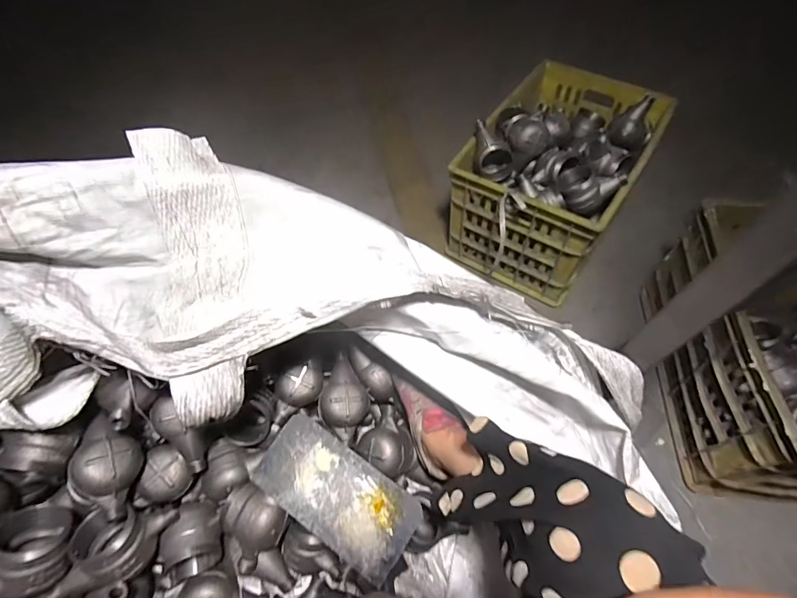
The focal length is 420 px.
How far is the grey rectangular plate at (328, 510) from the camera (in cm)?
60.0
